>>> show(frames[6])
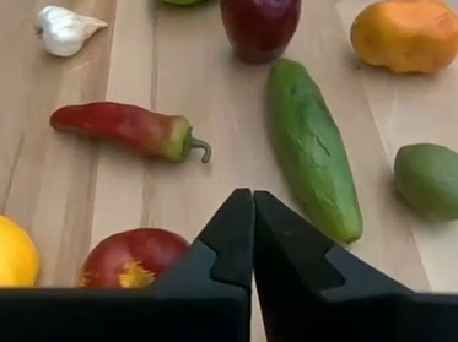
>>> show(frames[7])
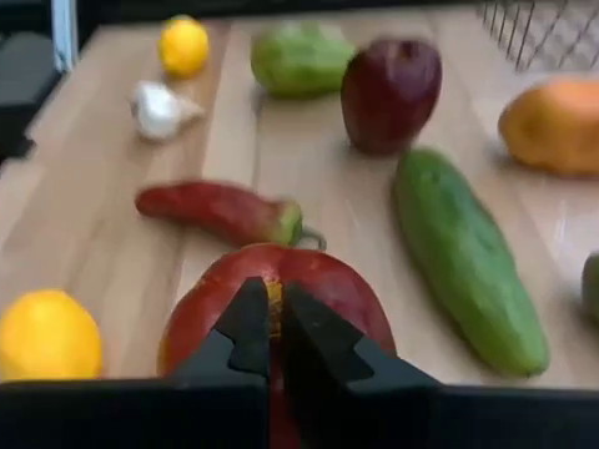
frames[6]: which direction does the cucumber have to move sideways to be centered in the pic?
left
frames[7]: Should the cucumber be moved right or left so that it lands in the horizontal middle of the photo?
left
